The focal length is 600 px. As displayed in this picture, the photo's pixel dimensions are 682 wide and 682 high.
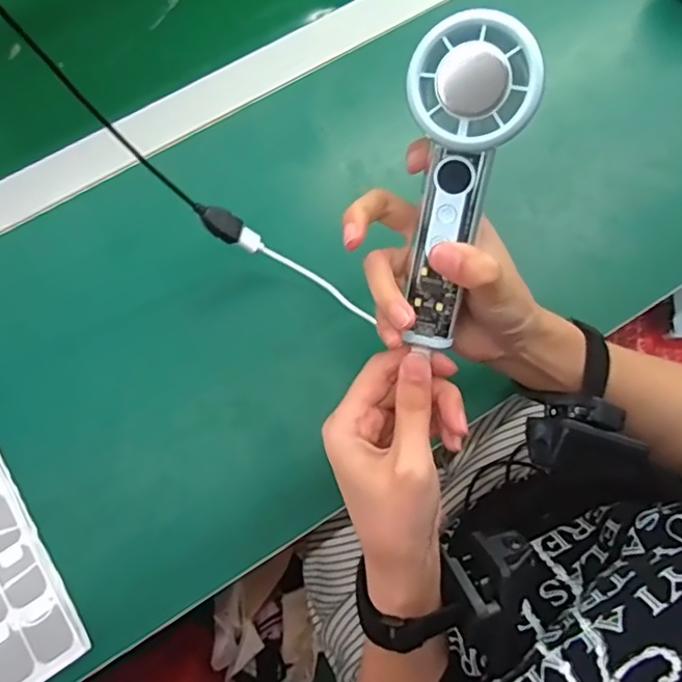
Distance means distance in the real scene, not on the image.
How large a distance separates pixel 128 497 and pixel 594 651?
293mm

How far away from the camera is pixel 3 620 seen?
1.286 feet

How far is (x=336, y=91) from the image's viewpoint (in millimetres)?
439

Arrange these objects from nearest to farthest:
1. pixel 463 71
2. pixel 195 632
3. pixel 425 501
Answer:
pixel 463 71
pixel 425 501
pixel 195 632

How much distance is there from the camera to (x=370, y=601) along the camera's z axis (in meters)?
0.34

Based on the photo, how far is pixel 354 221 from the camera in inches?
10.92

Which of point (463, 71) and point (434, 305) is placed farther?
point (434, 305)

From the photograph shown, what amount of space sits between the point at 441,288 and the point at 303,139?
0.22m

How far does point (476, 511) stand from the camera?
51.4cm

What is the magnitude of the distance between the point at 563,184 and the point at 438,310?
23.3 cm

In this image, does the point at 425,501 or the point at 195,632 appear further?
the point at 195,632

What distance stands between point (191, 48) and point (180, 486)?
0.71 meters

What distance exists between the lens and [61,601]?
39.6 centimetres

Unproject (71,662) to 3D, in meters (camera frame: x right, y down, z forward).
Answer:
(-0.166, 0.195, 0.390)

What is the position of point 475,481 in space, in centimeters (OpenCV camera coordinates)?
(12.1, 12.3, 55.9)

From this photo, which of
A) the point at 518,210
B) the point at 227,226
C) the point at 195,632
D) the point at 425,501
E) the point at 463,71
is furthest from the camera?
the point at 195,632

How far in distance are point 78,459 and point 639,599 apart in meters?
0.35

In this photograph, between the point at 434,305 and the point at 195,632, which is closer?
the point at 434,305

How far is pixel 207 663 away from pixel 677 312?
84.3 centimetres

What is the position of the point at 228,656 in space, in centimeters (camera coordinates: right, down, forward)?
(-17.5, 48.3, 98.6)

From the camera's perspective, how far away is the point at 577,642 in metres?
0.32

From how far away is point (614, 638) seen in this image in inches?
11.99

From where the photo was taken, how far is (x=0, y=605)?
0.39 metres
